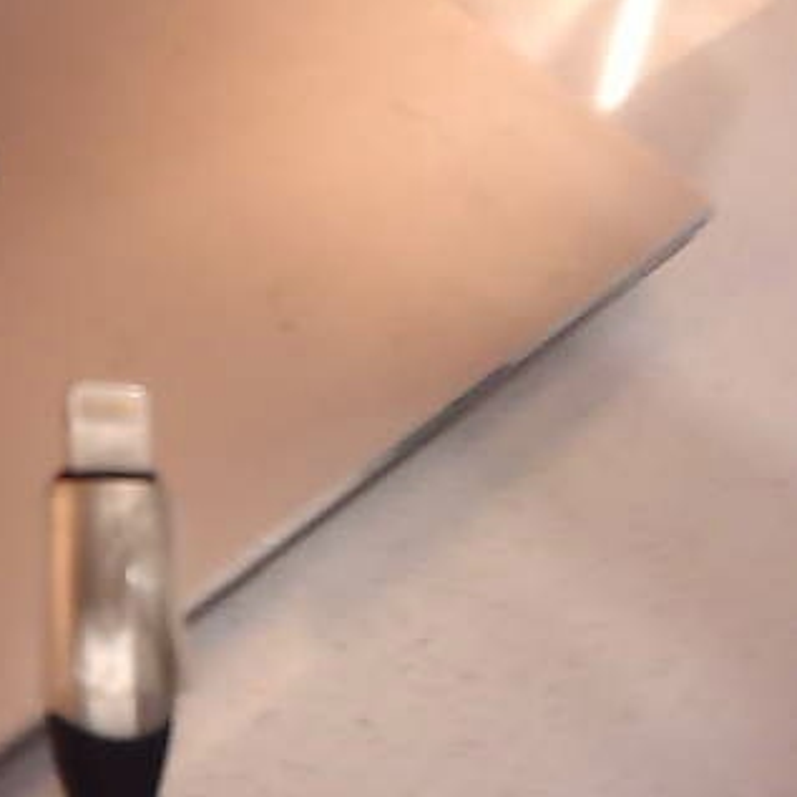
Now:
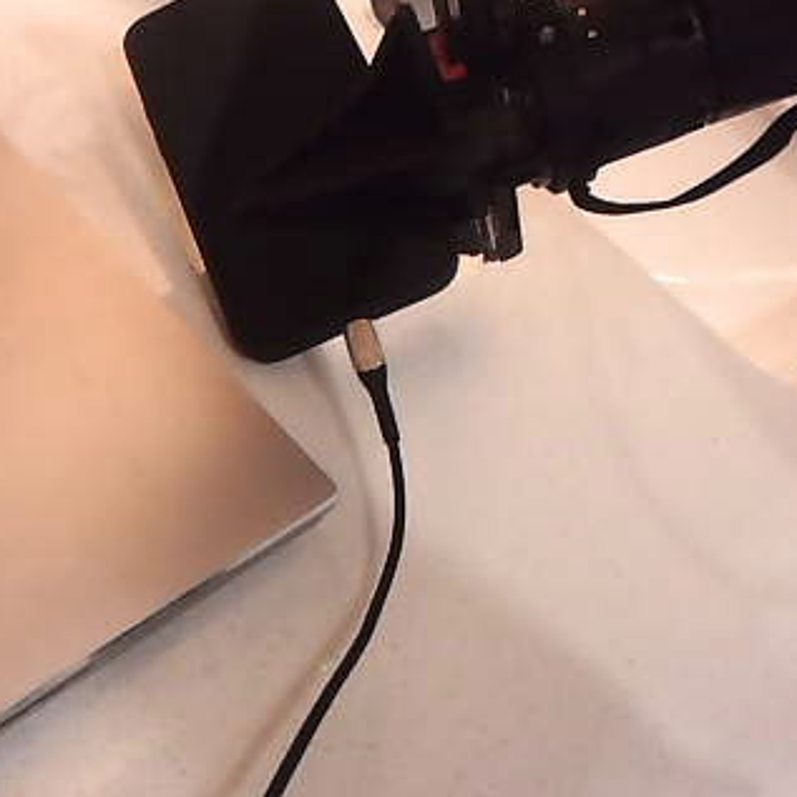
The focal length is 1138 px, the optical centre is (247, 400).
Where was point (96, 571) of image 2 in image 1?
[457, 307]
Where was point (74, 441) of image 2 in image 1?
[408, 176]
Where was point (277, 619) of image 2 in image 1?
[653, 353]
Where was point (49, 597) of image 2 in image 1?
[412, 336]
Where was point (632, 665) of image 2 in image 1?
out of view
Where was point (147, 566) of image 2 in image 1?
[510, 298]
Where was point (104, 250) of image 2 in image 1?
out of view
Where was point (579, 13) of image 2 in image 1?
moved
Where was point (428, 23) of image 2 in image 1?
out of view
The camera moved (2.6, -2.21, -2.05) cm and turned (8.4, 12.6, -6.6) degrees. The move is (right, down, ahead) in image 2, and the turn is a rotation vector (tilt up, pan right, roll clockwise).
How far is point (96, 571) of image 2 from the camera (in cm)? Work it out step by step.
In image 1: (457, 307)
Lens distortion: small
With the camera's turn undone = (457, 307) rotated by (-8.4, -12.6, 6.6) degrees = (204, 485)
Parallax in x = 204 − 96 = 108 px
Pixels from centre = 204 − 247 = -43 px
Depth = (focal length × move right − pixels from centre × move ahead) / parallax = (1138 × 2.6 − (-43) × (-2.05)) / 108 = (2958.8 − 88.15) / 108 = 2870.65 / 108 = 26.6 cm
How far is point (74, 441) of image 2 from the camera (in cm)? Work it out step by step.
In image 1: (408, 176)
Lens distortion: small
With the camera's turn undone = (408, 176) rotated by (-8.4, -12.6, 6.6) degrees = (171, 352)
Parallax in x = 171 − 74 = 97 px
Pixels from centre = 171 − 247 = -76 px
Depth = (focal length × move right − pixels from centre × move ahead) / parallax = (1138 × 2.6 − (-76) × (-2.05)) / 97 = (2958.8 − 155.8) / 97 = 2803 / 97 = 28.9 cm
